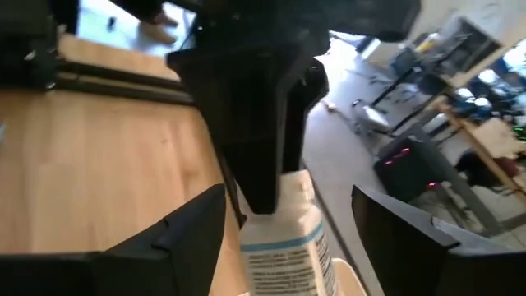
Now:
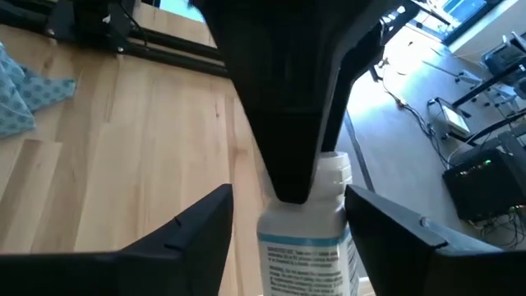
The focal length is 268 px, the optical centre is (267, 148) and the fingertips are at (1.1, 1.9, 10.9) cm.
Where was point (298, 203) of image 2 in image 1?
[269, 213]
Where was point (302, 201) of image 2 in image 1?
[272, 212]
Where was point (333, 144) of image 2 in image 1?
[296, 164]
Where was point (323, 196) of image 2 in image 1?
[290, 206]
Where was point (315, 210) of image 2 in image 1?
[284, 217]
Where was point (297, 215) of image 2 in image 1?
[270, 224]
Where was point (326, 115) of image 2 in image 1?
[281, 139]
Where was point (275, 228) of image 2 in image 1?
[254, 238]
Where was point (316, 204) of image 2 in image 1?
[284, 213]
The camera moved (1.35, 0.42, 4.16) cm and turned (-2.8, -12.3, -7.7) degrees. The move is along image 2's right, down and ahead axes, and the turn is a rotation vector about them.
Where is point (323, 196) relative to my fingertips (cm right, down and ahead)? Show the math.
In image 1: (290, 206)
Lens distortion: too large to triangulate
Depth ≈ 10.3 cm
Right of the camera = (x - centre x) × depth / focal length = (323 - 267) × 10.3 / 268 = 2.2 cm
Down from the camera = (y - centre y) × depth / focal length = (196 - 148) × 10.3 / 268 = 1.8 cm
From the fingertips = (right, down, depth) - fingertips = (2.2, 1.8, 10.3) - (1.1, 1.9, 10.9) = (1.1, -0.1, -0.6) cm
Between the fingers? yes
